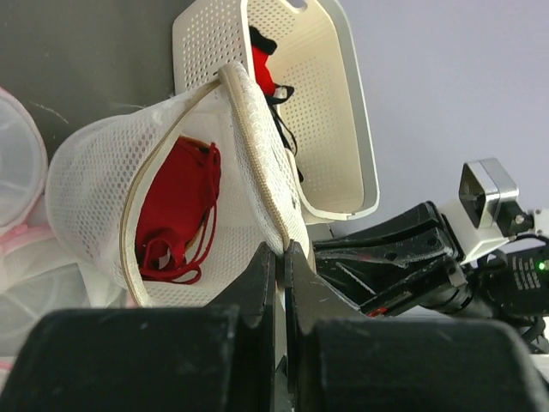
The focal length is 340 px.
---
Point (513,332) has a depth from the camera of 0.033 m.
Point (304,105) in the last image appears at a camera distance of 0.654 m.
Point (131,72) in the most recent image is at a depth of 0.447 m.
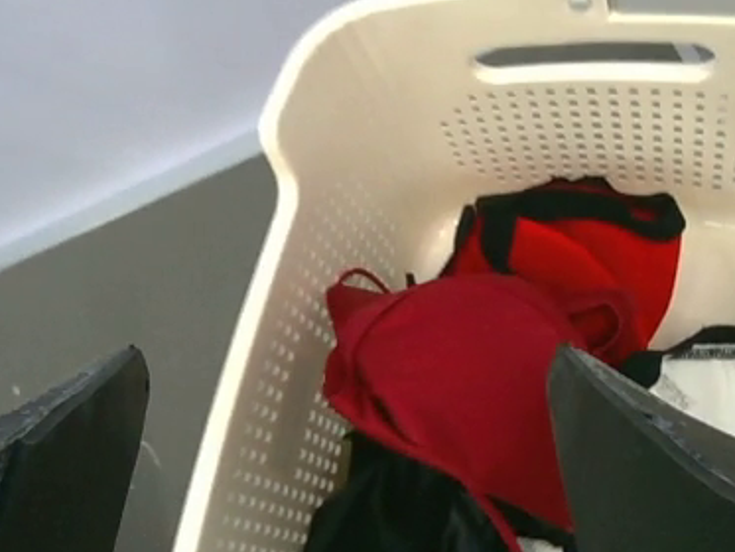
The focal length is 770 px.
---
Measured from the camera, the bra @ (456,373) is 0.332 m away.
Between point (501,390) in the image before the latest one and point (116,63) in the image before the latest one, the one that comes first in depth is point (501,390) in the image before the latest one.
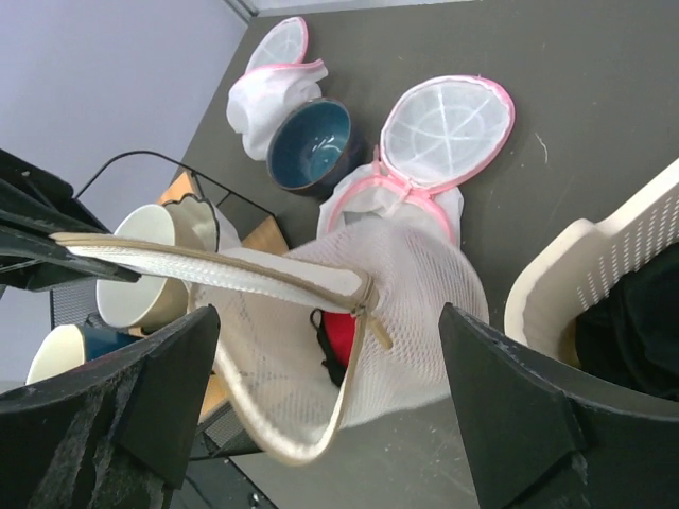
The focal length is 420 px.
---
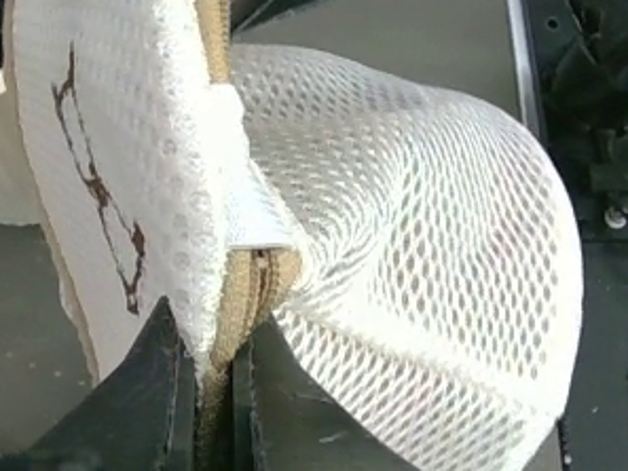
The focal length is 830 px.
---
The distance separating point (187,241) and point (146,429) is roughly 0.031 m.
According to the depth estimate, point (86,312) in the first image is 0.034 m from the camera.
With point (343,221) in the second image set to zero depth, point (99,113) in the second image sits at 0.173 m.
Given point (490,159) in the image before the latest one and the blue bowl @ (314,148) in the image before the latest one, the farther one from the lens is the blue bowl @ (314,148) in the image before the latest one.
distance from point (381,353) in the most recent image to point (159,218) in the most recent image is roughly 0.077 m
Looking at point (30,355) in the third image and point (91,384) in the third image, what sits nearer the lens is point (91,384) in the third image.
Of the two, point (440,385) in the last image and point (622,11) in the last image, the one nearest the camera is point (440,385) in the last image.
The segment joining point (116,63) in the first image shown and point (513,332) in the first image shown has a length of 0.502 m.
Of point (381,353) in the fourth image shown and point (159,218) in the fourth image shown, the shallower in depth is point (159,218) in the fourth image shown.
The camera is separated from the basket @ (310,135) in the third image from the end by 0.373 m.
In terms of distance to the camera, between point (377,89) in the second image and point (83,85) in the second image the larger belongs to point (83,85) in the second image.
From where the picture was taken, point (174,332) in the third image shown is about 0.112 m away.
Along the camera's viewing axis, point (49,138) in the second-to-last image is 0.711 m out.
